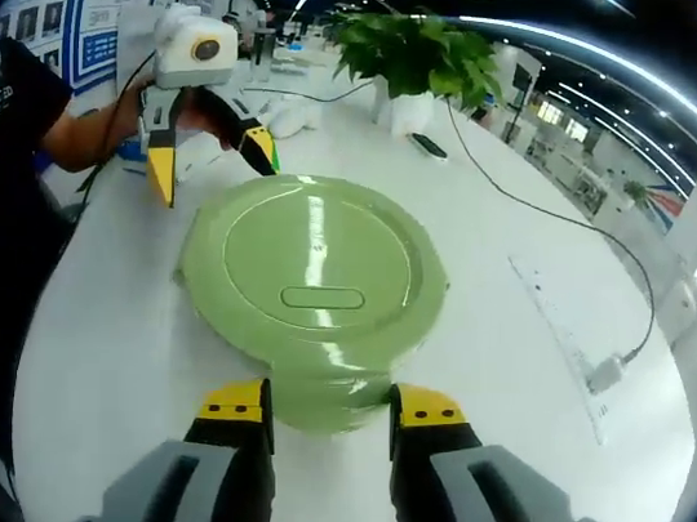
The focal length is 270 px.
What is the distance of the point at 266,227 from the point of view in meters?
0.165

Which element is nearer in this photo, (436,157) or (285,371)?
(285,371)

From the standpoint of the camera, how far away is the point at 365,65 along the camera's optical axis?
453 mm

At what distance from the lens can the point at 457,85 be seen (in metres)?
0.408

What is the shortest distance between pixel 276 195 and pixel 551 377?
317mm

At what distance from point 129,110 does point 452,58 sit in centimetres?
51.0

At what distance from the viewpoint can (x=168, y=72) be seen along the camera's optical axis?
0.154 m

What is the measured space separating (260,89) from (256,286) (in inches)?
30.57

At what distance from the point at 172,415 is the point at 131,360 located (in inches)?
2.09

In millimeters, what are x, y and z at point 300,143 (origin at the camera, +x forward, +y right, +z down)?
(427, -81, -199)

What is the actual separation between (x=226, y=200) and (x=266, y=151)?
0.081 metres

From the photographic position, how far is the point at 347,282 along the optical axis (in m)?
0.149

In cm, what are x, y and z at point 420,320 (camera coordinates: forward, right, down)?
(13.4, 3.7, 3.0)

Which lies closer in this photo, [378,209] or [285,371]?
[285,371]

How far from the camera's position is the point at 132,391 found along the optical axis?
4.99 inches

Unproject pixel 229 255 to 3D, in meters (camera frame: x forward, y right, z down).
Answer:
(0.139, -0.065, -0.003)

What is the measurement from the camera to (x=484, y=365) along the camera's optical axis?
0.689ft

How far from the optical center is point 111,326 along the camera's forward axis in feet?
0.493

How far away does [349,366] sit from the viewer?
0.107 m

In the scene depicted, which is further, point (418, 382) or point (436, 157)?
point (436, 157)

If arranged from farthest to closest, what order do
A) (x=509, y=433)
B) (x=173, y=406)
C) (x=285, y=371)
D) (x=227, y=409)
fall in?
(x=509, y=433) > (x=173, y=406) > (x=285, y=371) > (x=227, y=409)

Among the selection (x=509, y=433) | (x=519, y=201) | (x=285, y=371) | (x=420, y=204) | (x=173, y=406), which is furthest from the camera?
(x=519, y=201)

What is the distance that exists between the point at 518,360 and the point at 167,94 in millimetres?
413
